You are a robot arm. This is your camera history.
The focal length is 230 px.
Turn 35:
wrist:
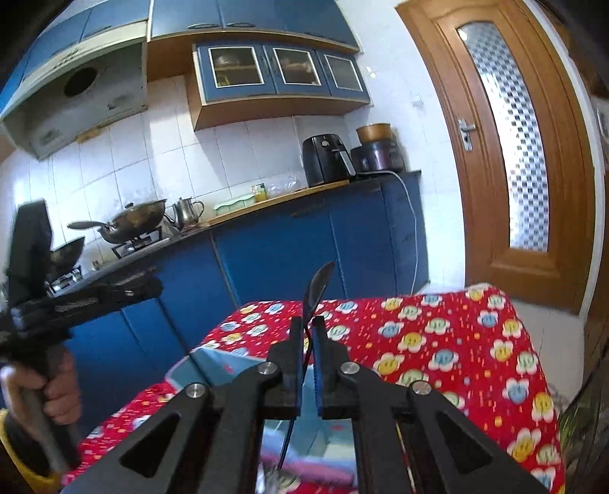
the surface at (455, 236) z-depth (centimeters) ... 123.0
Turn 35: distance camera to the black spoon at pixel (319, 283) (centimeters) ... 13.4
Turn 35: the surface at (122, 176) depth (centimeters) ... 86.4
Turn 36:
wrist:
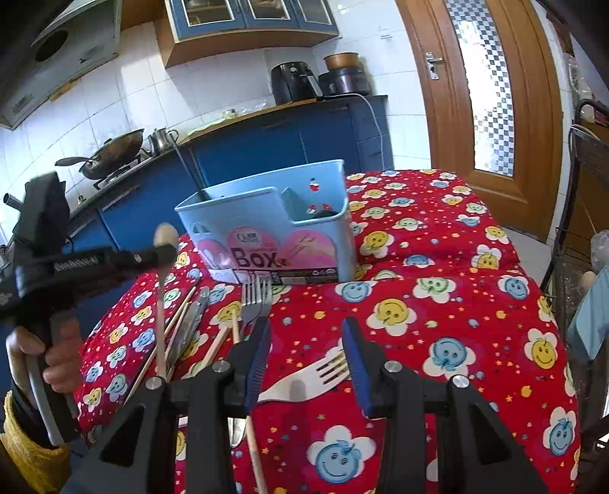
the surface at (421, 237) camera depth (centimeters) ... 25.1
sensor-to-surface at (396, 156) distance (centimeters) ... 142.0
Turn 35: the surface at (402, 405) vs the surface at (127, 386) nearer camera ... surface at (402, 405)
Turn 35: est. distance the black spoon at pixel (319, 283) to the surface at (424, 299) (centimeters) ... 32.3
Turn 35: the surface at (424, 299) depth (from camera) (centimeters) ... 37.7
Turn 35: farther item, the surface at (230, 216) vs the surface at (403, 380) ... surface at (230, 216)
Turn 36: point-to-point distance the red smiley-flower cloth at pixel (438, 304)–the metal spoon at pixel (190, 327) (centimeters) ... 24.8
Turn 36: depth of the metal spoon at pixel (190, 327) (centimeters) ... 22.9
